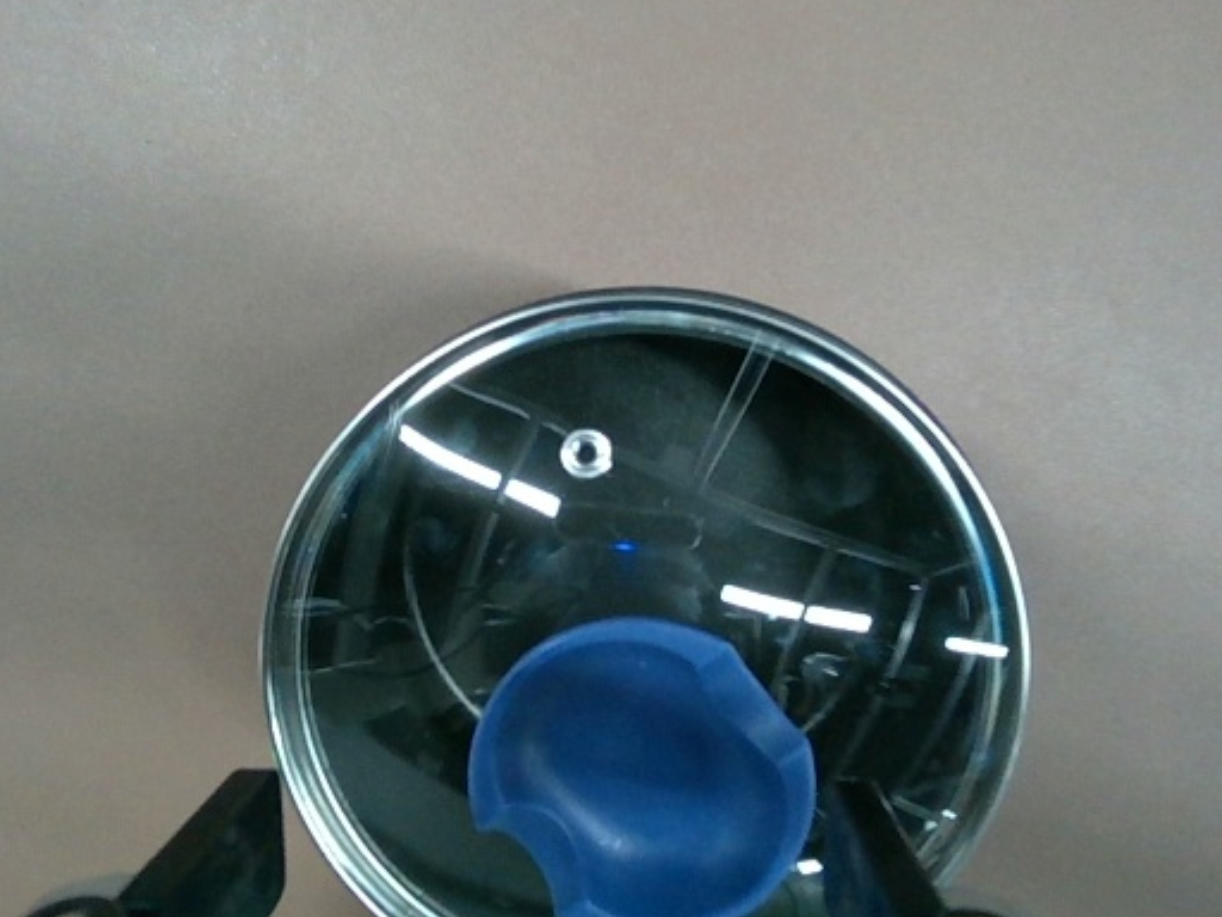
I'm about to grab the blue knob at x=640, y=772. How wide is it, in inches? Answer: Looks like 2.2 in.
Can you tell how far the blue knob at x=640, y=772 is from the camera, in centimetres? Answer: It's 15.2 cm away.
